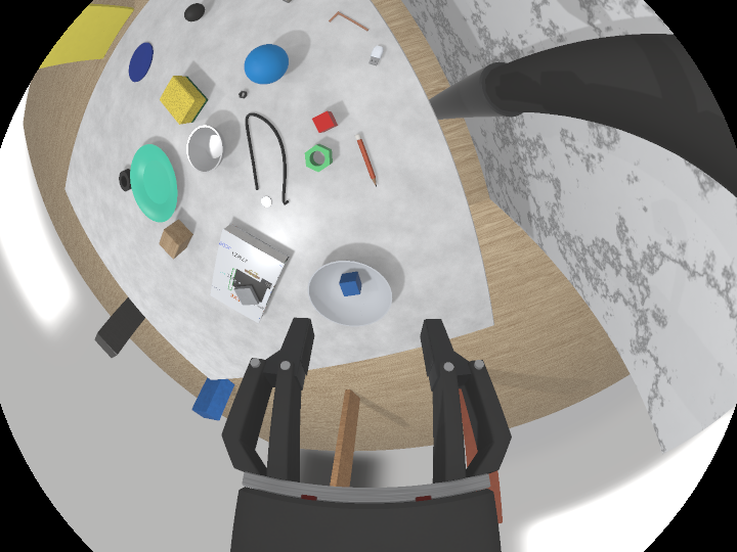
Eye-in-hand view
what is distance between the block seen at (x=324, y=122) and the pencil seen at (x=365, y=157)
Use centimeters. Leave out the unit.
8.4
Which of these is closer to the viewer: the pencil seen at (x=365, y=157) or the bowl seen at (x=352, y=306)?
pencil
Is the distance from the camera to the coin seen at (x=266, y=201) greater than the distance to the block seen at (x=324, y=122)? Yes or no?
yes
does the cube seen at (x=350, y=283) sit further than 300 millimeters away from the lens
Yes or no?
yes
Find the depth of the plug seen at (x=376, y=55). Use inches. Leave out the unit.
9.6
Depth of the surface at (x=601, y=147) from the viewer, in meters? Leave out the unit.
0.219
